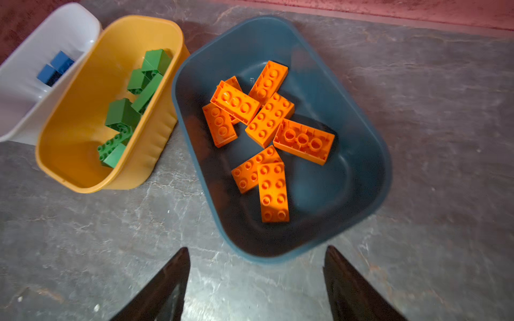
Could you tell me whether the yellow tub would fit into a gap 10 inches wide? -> yep
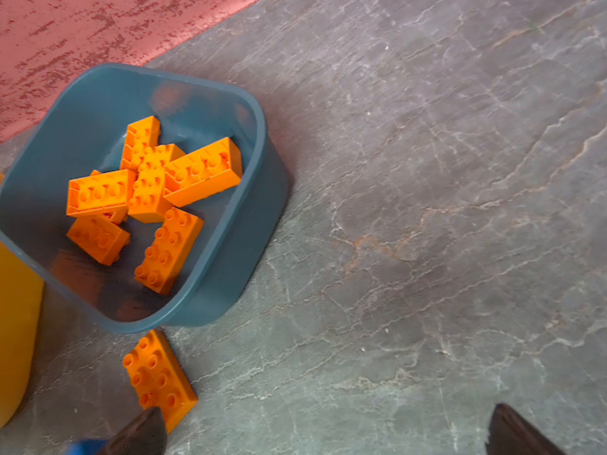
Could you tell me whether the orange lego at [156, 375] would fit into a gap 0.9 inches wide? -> nope
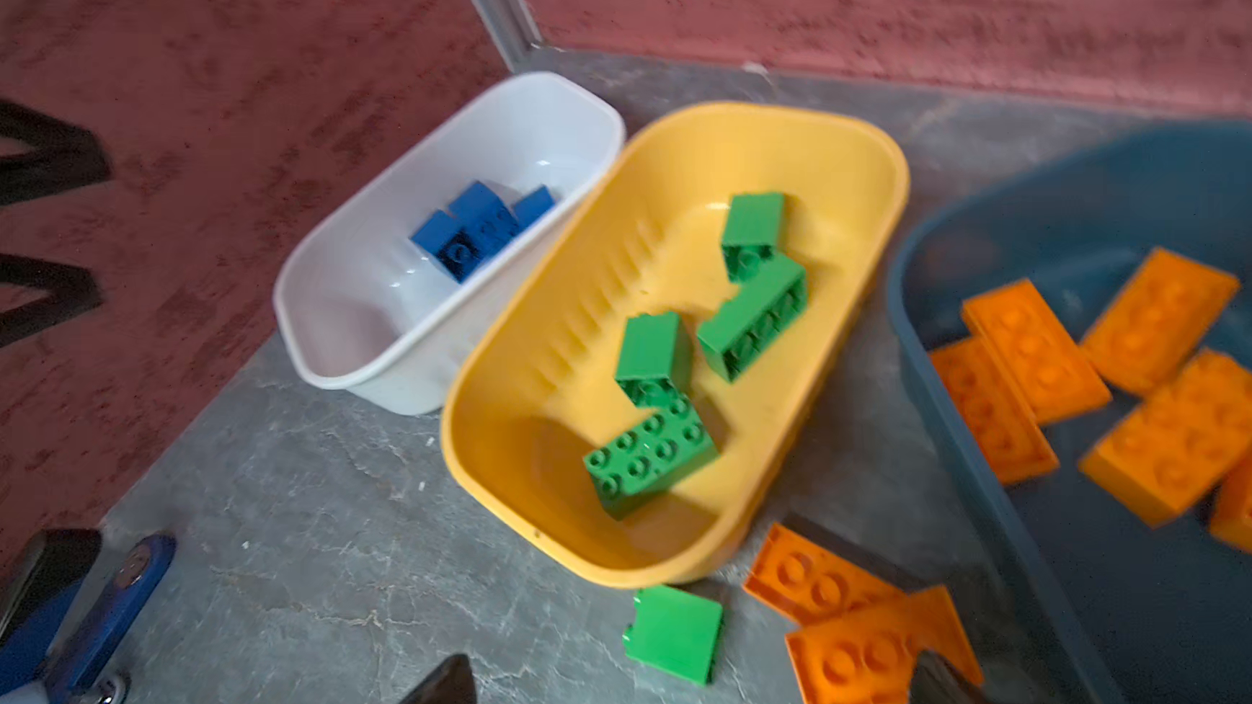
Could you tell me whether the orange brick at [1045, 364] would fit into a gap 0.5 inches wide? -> nope
